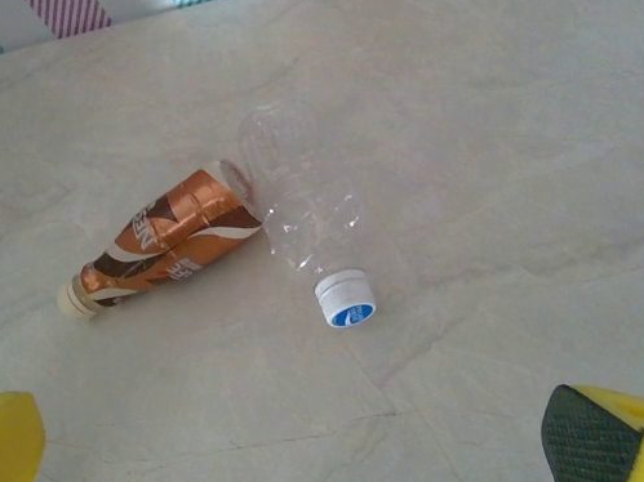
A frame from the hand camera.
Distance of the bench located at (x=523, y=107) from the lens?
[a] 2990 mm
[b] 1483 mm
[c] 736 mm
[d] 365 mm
[d]
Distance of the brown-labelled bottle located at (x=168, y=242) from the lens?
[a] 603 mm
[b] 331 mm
[b]
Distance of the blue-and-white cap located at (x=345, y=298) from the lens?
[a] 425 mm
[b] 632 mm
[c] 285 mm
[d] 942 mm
[c]
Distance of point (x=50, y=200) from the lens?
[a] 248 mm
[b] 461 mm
[b]
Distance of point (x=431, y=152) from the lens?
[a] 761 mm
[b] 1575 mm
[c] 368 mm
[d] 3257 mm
[c]
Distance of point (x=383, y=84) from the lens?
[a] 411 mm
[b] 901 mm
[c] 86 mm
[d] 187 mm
[a]
